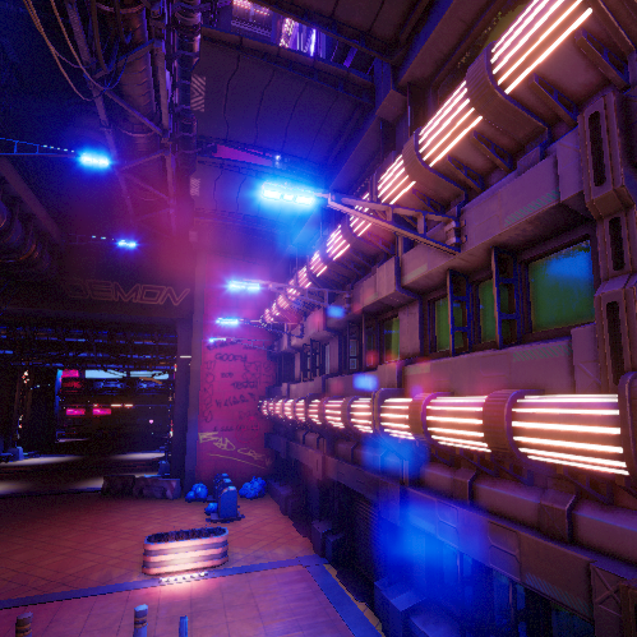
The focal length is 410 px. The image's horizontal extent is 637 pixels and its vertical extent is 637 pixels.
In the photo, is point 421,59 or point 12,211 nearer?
point 421,59

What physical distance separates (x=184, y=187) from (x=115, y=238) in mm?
5082

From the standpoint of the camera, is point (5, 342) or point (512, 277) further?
point (5, 342)

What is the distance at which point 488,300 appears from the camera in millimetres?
6936

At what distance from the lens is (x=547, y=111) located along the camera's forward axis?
547 centimetres

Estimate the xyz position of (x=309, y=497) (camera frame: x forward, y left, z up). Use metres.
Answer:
(15.71, 0.31, -7.04)

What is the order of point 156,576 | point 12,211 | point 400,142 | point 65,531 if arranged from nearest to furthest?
point 400,142 → point 156,576 → point 65,531 → point 12,211

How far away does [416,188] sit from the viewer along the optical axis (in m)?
7.84

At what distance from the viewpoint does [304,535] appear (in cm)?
1390

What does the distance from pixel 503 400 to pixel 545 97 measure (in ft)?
12.6

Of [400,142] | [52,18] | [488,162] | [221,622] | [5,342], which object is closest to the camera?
[488,162]

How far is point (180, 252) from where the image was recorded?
80.6 ft

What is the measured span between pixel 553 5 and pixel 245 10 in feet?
125

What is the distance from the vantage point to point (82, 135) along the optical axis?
70.6 ft

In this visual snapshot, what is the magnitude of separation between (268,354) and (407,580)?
616 inches

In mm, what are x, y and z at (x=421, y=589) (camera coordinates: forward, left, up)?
(7607, -2047, -5335)

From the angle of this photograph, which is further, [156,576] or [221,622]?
[156,576]

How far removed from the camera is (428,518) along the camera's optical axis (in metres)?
6.90

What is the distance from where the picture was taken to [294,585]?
400 inches

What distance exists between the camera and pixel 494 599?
6144mm

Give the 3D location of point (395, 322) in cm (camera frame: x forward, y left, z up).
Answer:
(1022, -197, -12)

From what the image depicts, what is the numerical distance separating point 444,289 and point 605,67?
4143 mm

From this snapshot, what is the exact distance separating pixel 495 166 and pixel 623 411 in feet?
15.5
